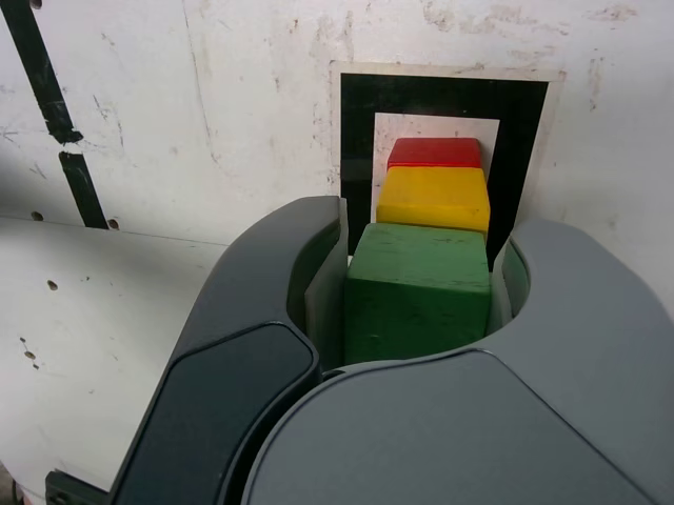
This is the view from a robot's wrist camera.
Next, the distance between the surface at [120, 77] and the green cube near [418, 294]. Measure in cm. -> 21.7 cm
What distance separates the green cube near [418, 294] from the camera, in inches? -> 4.3 in
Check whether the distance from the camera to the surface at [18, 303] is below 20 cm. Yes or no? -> No
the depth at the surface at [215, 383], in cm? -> 6.7 cm
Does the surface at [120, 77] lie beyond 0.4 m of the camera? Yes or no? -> No
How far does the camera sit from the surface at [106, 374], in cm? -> 39.2 cm
